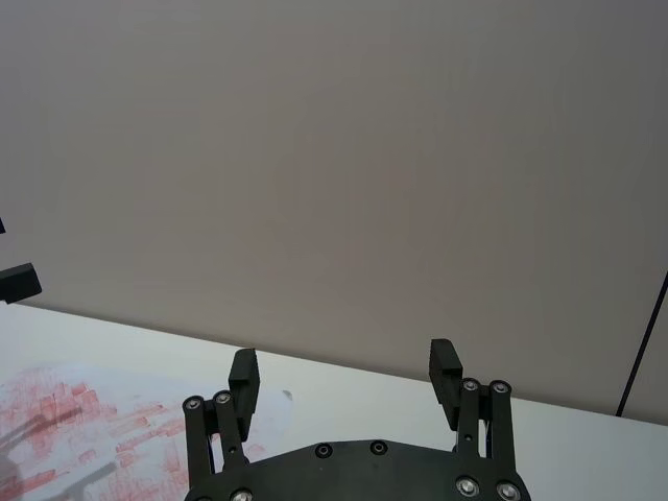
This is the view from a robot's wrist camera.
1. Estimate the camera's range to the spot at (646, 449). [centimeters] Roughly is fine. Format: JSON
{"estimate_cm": 35}
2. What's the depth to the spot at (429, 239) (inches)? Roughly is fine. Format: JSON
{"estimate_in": 15}
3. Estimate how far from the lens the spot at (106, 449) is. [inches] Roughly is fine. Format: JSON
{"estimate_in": 14}
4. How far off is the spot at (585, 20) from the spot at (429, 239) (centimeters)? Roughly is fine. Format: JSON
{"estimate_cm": 19}
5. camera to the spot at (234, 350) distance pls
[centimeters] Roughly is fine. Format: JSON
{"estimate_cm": 48}
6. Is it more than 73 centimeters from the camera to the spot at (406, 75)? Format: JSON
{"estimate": false}
